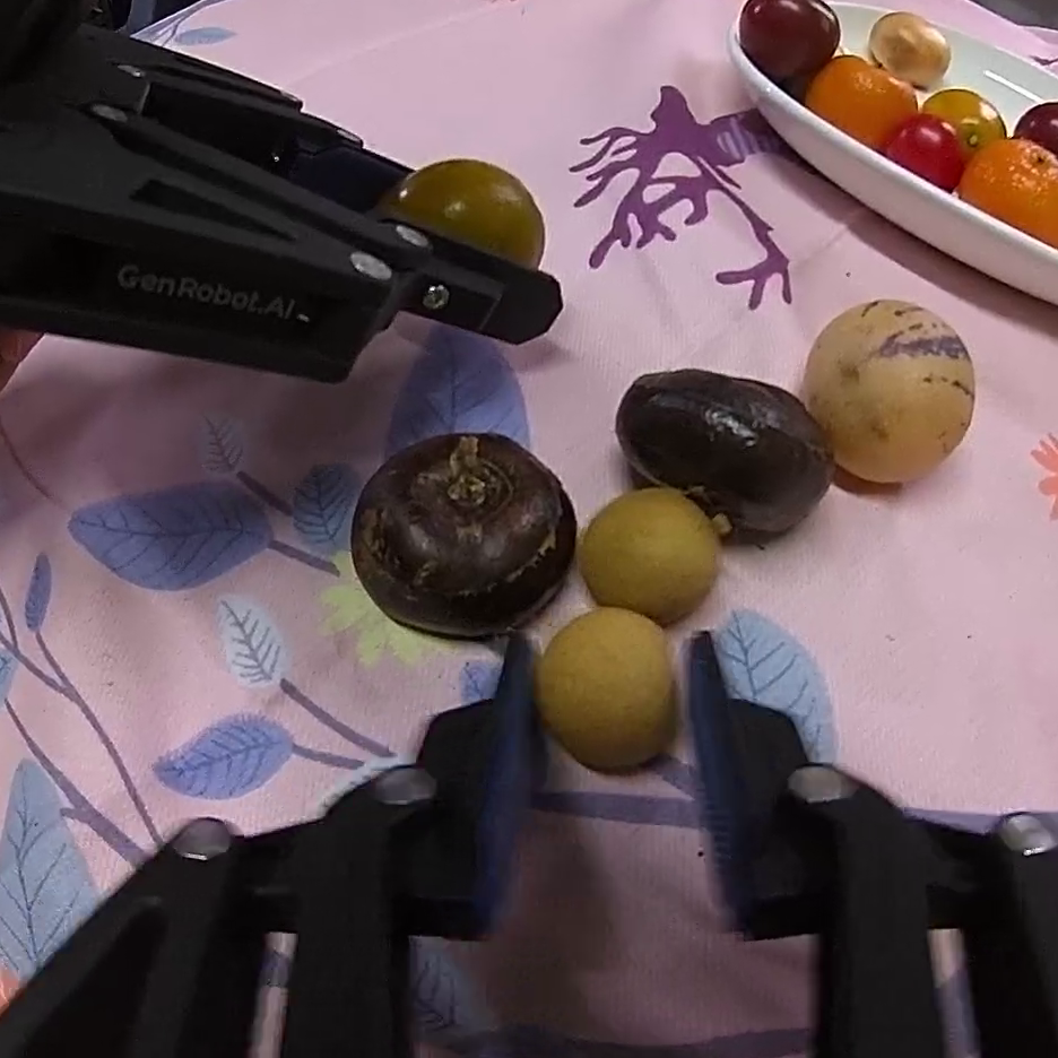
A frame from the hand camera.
Query: Put a dot at the midpoint of the dark red fruit seen at (790, 33) and the dark brown fruit seen at (464, 522): is the dark brown fruit seen at (464, 522) to the dot's right or left?
Result: Left.
Query: If the dark red fruit seen at (790, 33) and the dark brown fruit seen at (464, 522) traded places in a tray, with the dark red fruit seen at (790, 33) moving to where the dark brown fruit seen at (464, 522) is, which way in the image would the dark red fruit seen at (790, 33) move, left or right?
Result: Left.
Query: If the picture loses rows of pixels from its top, does the dark brown fruit seen at (464, 522) outlast the dark red fruit seen at (790, 33)?
Result: Yes.
